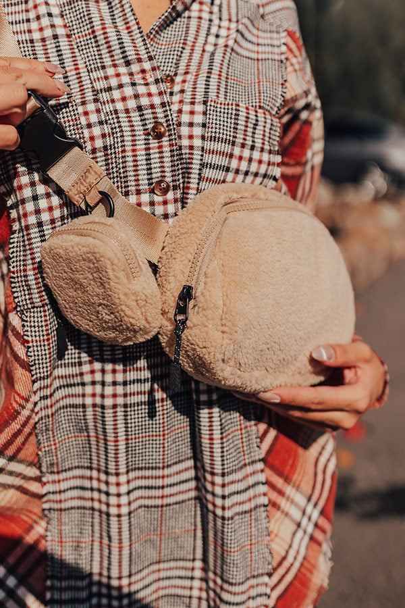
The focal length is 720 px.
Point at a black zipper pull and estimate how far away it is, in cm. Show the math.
Location: (178, 334)
Edge pixels: (173, 393), (185, 285)
Apparent size = sqrt((185 - 173)^2 + (393 - 285)^2) = 109 px
True size ≈ 10.0 cm
Distance = focal length * true size / apparent size = 720 * 10.0 / 109 = 66.1 cm
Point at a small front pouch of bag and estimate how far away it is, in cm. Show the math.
Location: (102, 280)
Edge pixels: (63, 226), (145, 338)
Apparent size = sqrt((145 - 63)^2 + (338 - 226)^2) = 139 px
True size ≈ 12.5 cm
Distance = focal length * true size / apparent size = 720 * 12.5 / 139 = 64.7 cm
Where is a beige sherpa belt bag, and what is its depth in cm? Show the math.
Location: (211, 286)
Edge pixels: (44, 270), (352, 302)
Apparent size = sqrt((352 - 44)^2 + (302 - 270)^2) = 310 px
True size ≈ 28.7 cm
Distance = focal length * true size / apparent size = 720 * 28.7 / 310 = 66.7 cm
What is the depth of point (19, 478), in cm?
74.1
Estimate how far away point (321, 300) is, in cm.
71.7
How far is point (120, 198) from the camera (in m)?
0.674
